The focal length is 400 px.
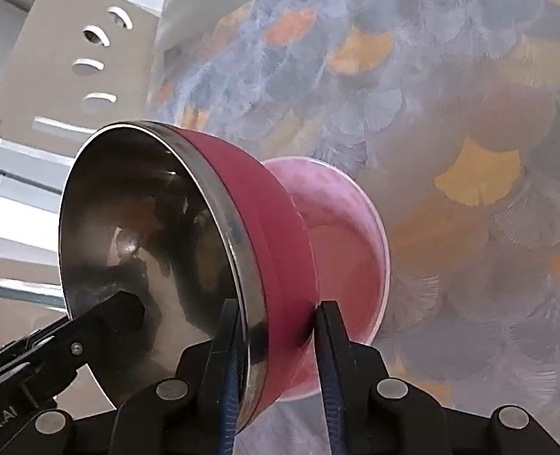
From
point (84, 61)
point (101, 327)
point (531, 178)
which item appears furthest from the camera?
point (84, 61)

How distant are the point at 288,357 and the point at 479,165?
0.171 m

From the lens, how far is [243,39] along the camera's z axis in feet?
1.198

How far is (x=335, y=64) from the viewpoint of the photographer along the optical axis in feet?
0.959

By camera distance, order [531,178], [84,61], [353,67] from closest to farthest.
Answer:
1. [531,178]
2. [353,67]
3. [84,61]

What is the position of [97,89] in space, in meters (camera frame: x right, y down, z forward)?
(-0.249, -0.187, 0.482)

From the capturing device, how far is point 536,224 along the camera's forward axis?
7.41 inches

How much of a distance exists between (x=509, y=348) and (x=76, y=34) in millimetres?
605

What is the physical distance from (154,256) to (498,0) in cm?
28.1

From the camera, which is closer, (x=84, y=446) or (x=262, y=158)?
(x=84, y=446)

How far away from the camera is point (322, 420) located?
0.232 m

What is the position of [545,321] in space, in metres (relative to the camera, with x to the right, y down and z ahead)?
(0.140, 0.051, 0.174)

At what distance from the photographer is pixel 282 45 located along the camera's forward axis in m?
0.332

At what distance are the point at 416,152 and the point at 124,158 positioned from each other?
0.175 metres

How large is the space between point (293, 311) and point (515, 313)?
14.6cm

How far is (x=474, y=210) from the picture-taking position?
211 mm

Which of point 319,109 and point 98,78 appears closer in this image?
point 319,109

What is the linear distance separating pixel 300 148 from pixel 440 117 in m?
0.105

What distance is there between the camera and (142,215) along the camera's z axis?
16.3 centimetres

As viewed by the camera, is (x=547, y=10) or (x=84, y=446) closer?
(x=84, y=446)

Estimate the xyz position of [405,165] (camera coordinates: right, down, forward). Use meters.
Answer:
(0.079, -0.039, 0.242)

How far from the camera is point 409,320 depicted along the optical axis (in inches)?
8.61

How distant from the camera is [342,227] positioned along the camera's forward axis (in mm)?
222
